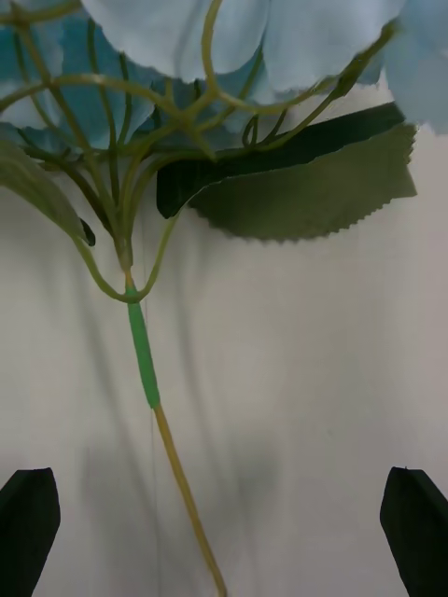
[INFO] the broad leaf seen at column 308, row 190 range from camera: 13.6 centimetres
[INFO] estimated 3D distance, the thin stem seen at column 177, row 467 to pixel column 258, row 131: 12.8 centimetres
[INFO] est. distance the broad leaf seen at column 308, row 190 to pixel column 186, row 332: 7.0 centimetres
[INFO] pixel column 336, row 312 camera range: 14.8 centimetres
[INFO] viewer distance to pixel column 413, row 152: 15.6 centimetres
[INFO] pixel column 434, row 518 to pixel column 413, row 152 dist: 14.0 centimetres
